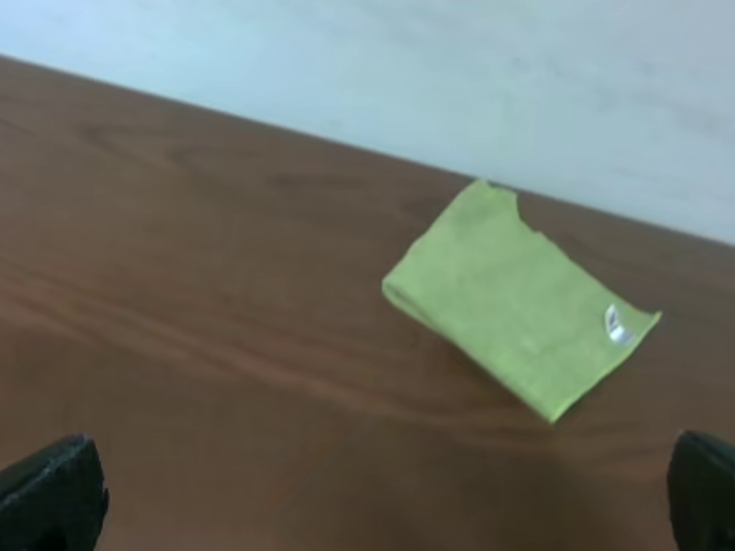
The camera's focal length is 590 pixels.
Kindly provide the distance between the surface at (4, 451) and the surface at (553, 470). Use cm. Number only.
33.1
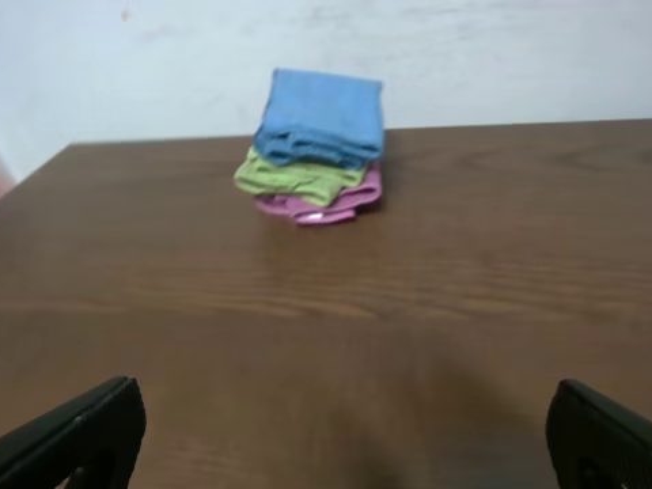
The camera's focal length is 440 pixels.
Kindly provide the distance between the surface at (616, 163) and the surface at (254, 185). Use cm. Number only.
40.5
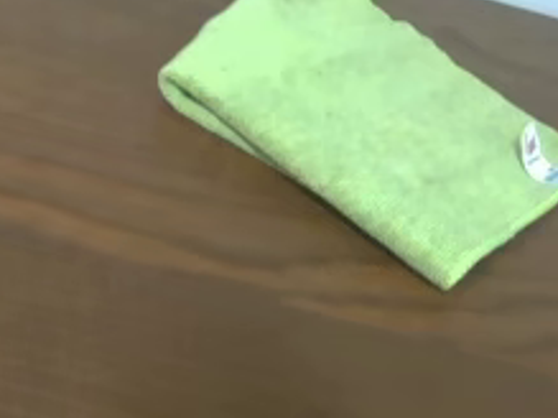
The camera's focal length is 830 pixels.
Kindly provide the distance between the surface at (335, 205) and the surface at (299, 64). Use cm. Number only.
10.0
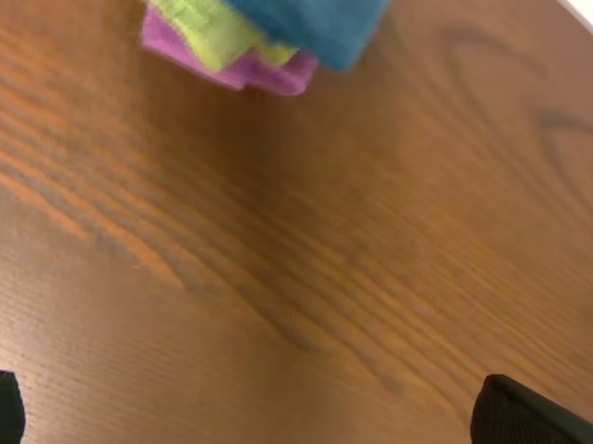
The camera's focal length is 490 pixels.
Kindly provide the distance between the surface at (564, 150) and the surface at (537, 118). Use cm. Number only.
4.0
